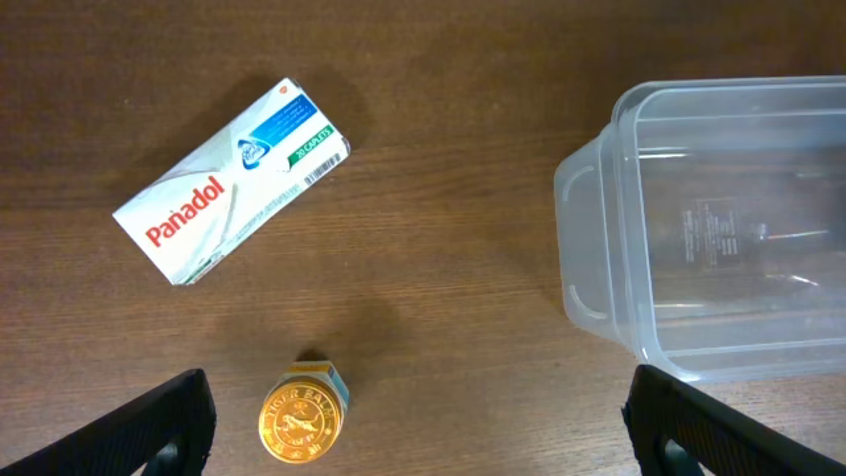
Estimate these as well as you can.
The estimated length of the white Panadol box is 0.118 meters.
